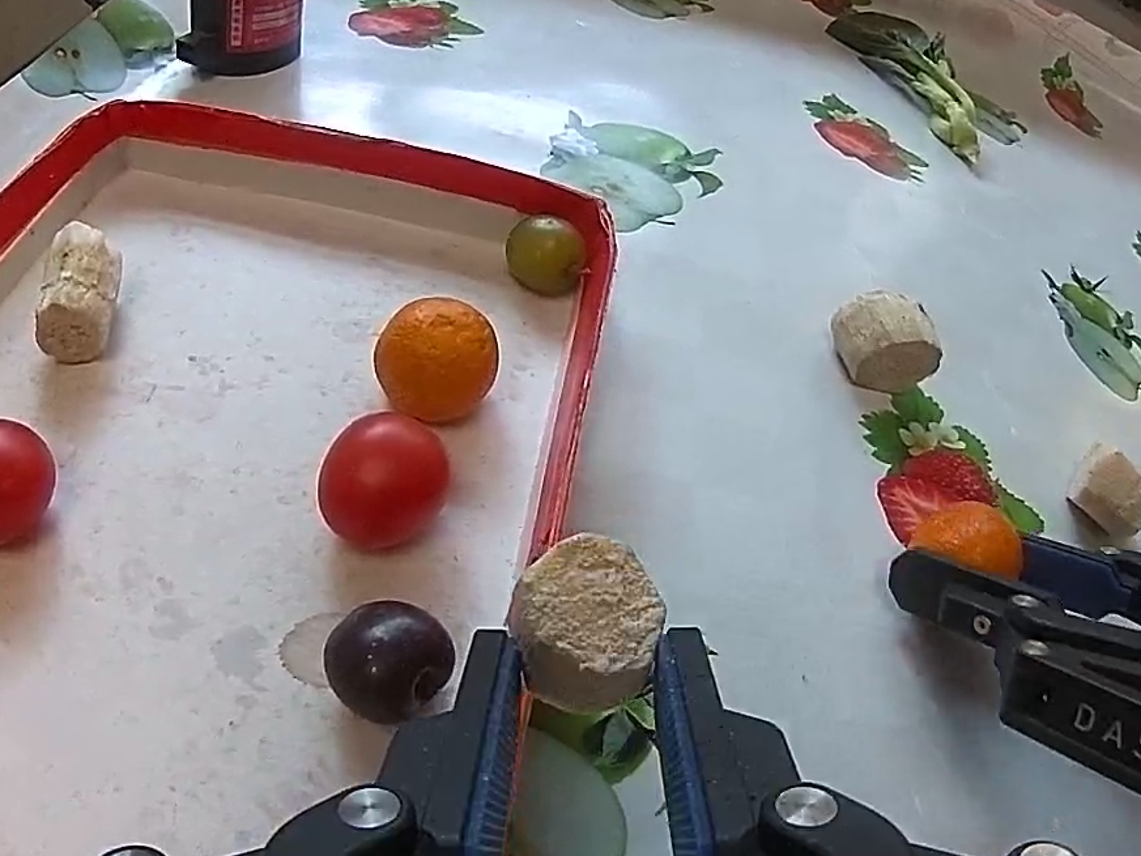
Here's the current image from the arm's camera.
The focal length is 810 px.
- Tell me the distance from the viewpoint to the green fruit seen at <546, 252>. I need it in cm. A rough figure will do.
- 26cm
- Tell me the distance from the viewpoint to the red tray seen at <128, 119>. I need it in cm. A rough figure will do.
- 26cm
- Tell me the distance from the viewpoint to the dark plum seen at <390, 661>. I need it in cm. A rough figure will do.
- 16cm
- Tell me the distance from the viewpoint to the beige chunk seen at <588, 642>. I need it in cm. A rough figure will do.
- 12cm
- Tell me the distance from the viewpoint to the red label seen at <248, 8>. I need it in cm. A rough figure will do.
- 31cm
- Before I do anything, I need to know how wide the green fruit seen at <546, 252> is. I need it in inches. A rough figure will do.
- 1in
